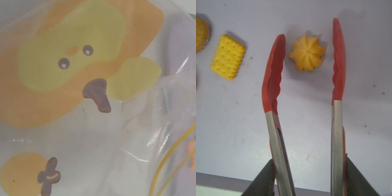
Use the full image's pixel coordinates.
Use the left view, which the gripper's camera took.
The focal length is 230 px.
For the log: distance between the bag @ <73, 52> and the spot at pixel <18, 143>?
8.1 cm.

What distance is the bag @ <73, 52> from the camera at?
19.9 cm.

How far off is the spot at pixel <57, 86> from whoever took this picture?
19.2 cm.

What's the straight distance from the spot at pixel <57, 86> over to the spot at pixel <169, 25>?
14.4 cm.

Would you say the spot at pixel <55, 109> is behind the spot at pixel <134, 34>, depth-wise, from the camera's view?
No.

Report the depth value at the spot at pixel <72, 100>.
19.4 cm.

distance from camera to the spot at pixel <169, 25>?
25.0 cm.

